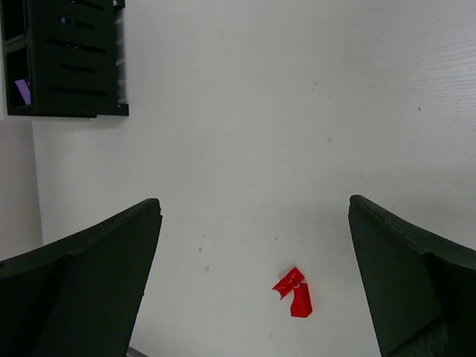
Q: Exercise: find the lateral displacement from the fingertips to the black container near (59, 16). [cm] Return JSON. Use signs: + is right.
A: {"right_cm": -26.5}
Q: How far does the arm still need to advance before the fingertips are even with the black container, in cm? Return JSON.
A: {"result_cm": 34.1}
